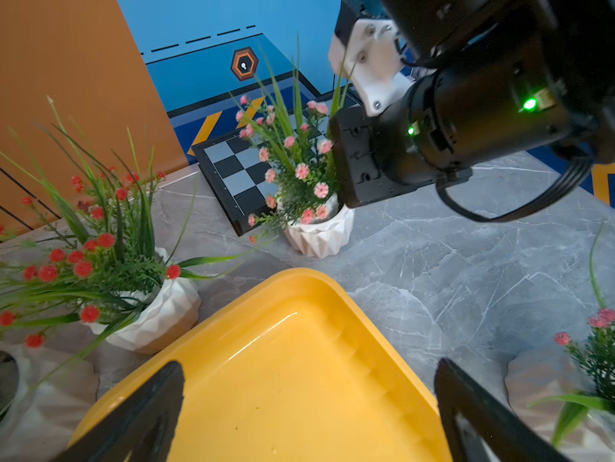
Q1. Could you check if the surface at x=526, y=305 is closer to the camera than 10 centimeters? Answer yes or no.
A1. no

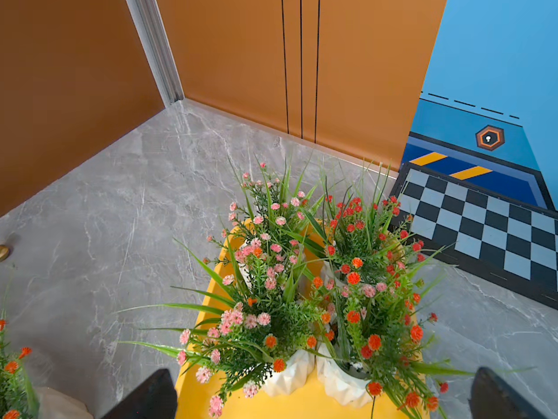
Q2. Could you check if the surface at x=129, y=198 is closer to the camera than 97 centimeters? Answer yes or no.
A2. yes

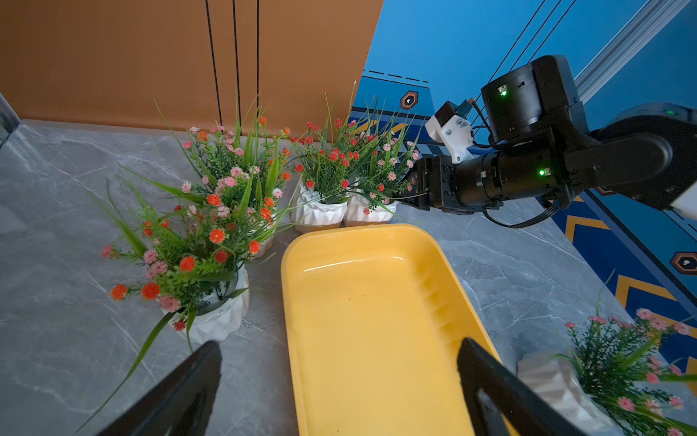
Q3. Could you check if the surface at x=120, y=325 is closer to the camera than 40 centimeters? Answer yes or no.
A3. yes

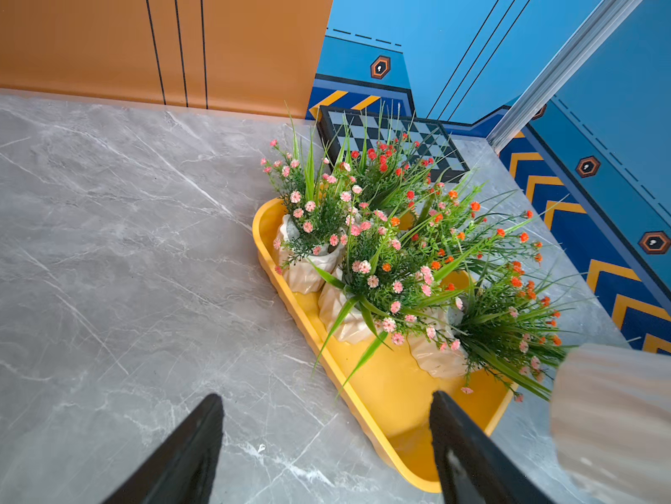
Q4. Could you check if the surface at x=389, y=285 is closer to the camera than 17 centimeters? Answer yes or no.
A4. no

